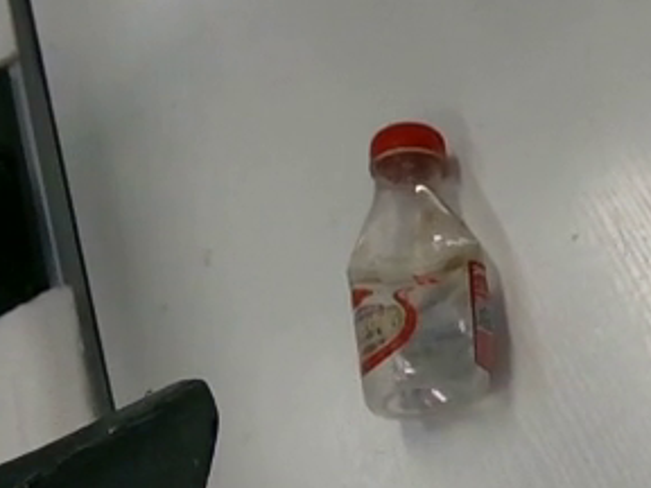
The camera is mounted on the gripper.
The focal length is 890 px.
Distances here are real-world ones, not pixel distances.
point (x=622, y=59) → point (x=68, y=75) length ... 15.6 inches
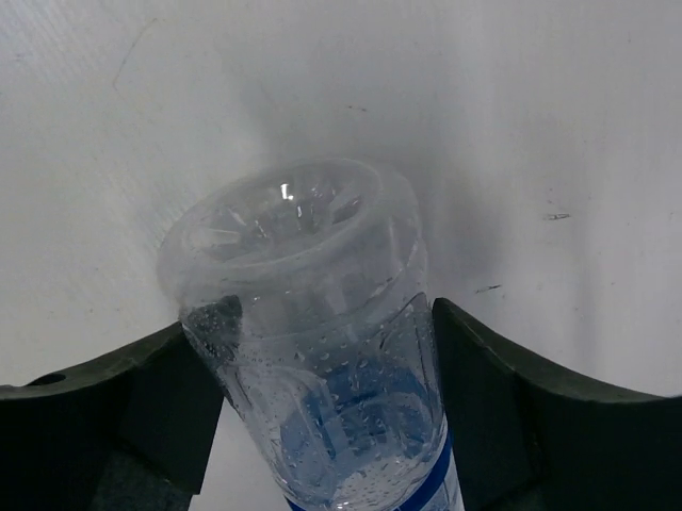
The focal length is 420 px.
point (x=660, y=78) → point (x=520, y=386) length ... 4.5 inches
